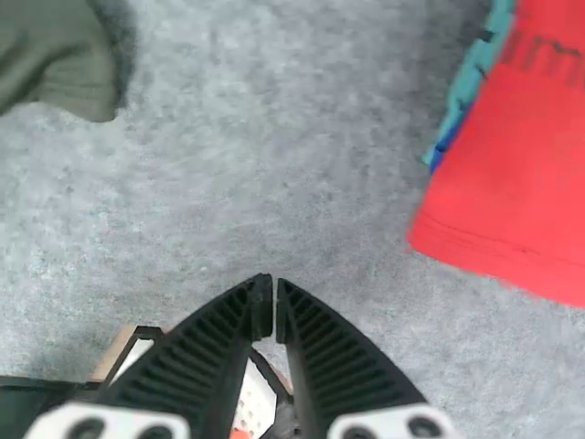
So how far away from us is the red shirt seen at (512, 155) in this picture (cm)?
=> Roughly 15.6 centimetres.
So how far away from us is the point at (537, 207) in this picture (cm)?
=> Roughly 16.3 centimetres.
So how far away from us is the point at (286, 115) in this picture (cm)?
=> Roughly 19.7 centimetres.
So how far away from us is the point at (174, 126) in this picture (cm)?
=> Roughly 20.0 centimetres.
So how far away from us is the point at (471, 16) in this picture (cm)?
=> Roughly 17.6 centimetres.
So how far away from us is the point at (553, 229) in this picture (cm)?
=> Roughly 16.6 centimetres.
